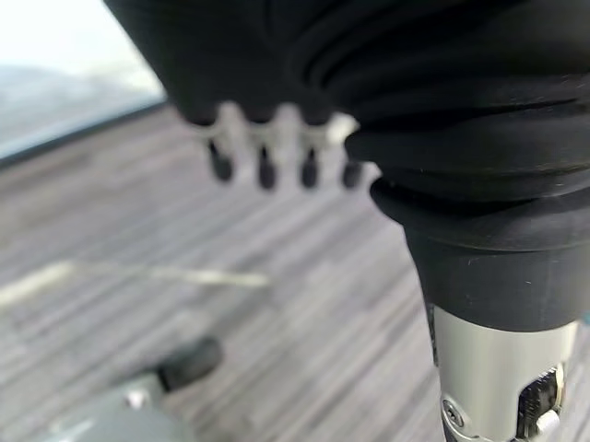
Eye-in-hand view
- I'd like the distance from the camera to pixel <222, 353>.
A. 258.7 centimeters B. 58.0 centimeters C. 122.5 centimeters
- B
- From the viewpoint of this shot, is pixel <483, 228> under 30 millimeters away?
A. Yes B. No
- B
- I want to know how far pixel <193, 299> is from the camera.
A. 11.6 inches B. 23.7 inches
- B
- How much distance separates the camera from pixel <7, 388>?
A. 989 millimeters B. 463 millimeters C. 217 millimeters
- B
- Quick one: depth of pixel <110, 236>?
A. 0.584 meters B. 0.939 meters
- A
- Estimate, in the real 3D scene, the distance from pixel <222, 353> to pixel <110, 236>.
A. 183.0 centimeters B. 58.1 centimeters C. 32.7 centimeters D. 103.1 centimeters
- C
